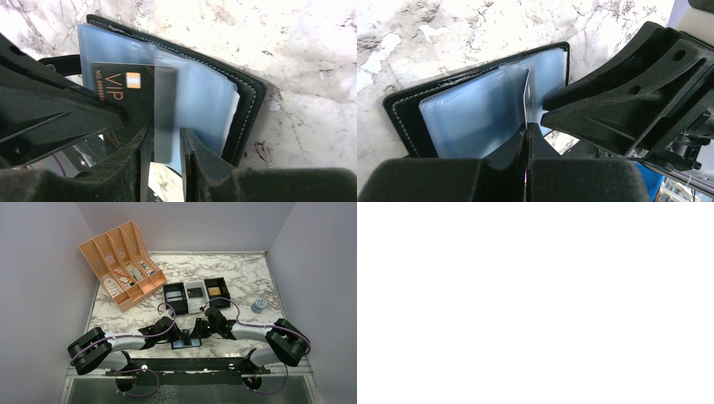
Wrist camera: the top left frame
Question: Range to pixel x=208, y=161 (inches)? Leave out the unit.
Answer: 3.4

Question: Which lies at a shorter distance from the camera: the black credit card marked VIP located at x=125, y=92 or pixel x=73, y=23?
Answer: black credit card marked VIP located at x=125, y=92

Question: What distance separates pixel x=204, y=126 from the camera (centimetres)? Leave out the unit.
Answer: 13.4

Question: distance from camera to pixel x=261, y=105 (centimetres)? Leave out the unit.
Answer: 11.5

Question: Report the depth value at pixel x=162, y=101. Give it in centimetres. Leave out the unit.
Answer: 14.5

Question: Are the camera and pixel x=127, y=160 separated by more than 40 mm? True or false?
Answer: true

